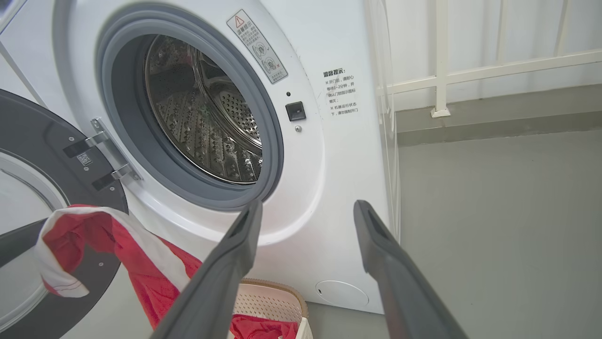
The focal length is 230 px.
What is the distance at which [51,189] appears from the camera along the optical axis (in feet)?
1.14

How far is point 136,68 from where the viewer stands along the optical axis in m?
0.37

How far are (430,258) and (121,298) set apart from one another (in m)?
0.88

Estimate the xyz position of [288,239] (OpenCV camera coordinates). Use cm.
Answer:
(-2.1, 12.0, 38.7)

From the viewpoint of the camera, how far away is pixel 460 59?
79.9 cm

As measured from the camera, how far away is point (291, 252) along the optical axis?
0.41 metres

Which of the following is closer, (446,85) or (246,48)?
(246,48)

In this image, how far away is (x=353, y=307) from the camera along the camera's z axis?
0.45m

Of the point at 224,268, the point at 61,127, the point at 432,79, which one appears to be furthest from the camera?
the point at 432,79

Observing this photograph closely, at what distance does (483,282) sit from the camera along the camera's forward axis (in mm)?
448

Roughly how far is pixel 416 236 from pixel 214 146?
22.94 inches

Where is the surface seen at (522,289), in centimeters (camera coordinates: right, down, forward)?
(42.3, 23.3, 41.5)

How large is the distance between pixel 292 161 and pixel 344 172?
2.94 inches

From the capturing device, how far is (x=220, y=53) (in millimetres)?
258

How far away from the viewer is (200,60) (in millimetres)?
591

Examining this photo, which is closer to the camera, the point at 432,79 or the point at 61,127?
the point at 61,127

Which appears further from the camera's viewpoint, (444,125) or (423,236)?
(444,125)

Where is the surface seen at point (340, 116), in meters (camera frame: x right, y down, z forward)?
(0.042, -0.054, 0.239)

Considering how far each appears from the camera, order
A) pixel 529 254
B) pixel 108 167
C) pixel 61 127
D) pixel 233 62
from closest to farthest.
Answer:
1. pixel 233 62
2. pixel 61 127
3. pixel 108 167
4. pixel 529 254

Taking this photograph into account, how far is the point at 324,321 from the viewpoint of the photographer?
472 millimetres

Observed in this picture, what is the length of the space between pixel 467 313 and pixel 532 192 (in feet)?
1.33

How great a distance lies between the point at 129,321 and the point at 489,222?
979 mm

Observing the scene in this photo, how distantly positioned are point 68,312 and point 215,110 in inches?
21.12
